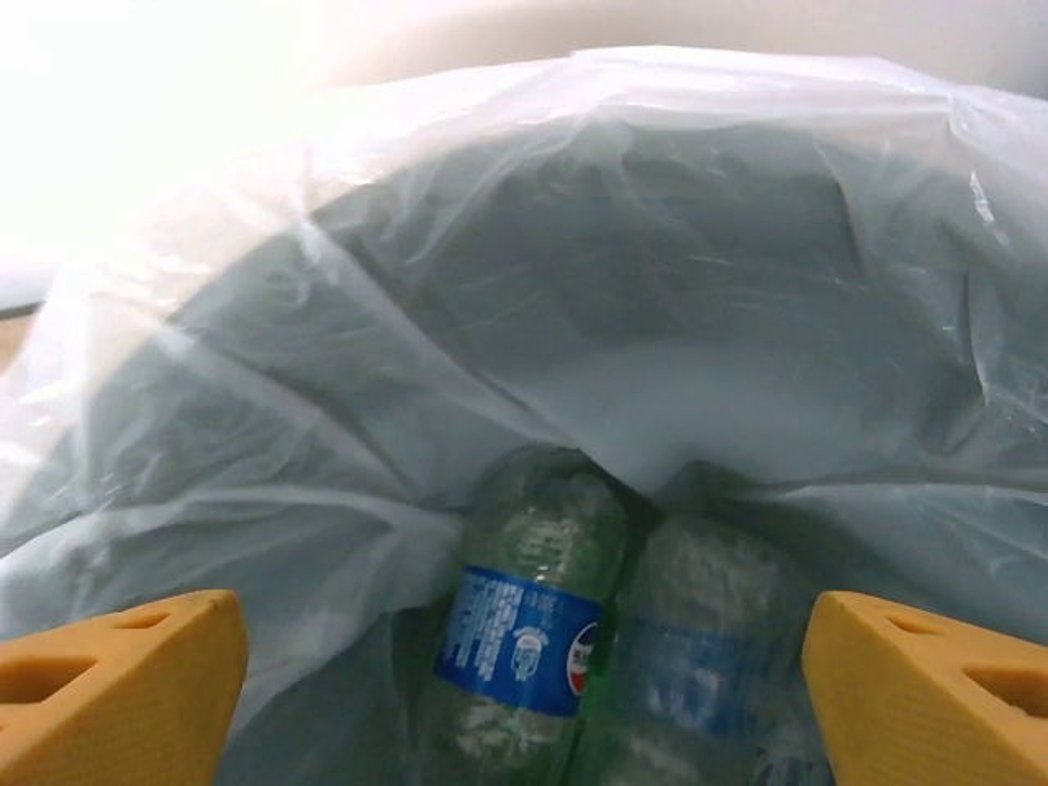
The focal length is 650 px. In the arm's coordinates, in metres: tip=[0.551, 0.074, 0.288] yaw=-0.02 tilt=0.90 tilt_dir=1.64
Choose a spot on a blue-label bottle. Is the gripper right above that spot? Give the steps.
Blue-label bottle: at (521, 641)
Where the gripper would land: (577, 658)
Offset right in the picture ≈ -0.020 m
Offset up in the picture ≈ 0.006 m
Picture right, in the arm's axes = (cos(yaw), sin(yaw)) = (cos(-0.02), sin(-0.02)) = (1.000, -0.020)
Picture up, in the arm's axes = (-sin(yaw), cos(yaw)) = (0.020, 1.000)
Move = offset right * picture right + offset up * picture up = -0.020 * (1.000, -0.020) + 0.006 * (0.020, 1.000) = (-0.020, 0.006) m
Target = tip + move = (0.551, 0.074) + (-0.020, 0.006) = (0.531, 0.080) m
Length of the move = sqrt((-0.020)^2 + 0.006^2) = 0.021 m
Lined up (within 0.02 m)? 0.021 >= 0.02, so no
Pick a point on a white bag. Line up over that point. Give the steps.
White bag: at (688, 246)
Where the gripper would land: (577, 658)
Offset right in the picture ≈ 0.033 m
Offset up in the picture ≈ 0.083 m
Picture right, in the arm's axes = (cos(yaw), sin(yaw)) = (cos(-0.02), sin(-0.02)) = (1.000, -0.020)
Picture up, in the arm's axes = (-sin(yaw), cos(yaw)) = (0.020, 1.000)
Move = offset right * picture right + offset up * picture up = 0.033 * (1.000, -0.020) + 0.083 * (0.020, 1.000) = (0.035, 0.082) m
Target = tip + move = (0.551, 0.074) + (0.035, 0.082) = (0.586, 0.156) m
Length of the move = sqrt(0.035^2 + 0.082^2) = 0.089 m
Lined up before moving (within 0.02 m)? 0.089 >= 0.02, so no
